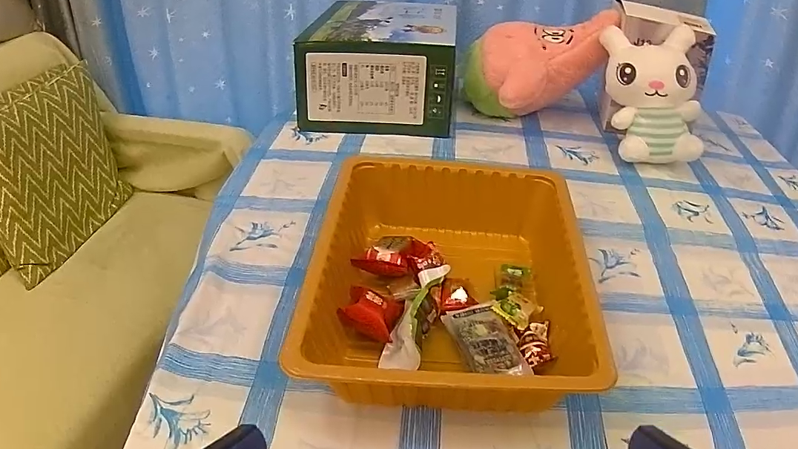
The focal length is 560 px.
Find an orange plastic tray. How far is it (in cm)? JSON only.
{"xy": [449, 184], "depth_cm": 53.0}
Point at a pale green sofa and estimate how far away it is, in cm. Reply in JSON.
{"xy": [4, 332], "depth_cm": 81.2}
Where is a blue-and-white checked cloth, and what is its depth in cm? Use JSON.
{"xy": [722, 287], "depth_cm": 51.9}
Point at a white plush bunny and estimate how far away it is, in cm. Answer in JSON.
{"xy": [656, 97], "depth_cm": 63.8}
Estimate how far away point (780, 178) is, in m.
0.71
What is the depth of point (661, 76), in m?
0.62
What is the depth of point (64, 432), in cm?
69.9
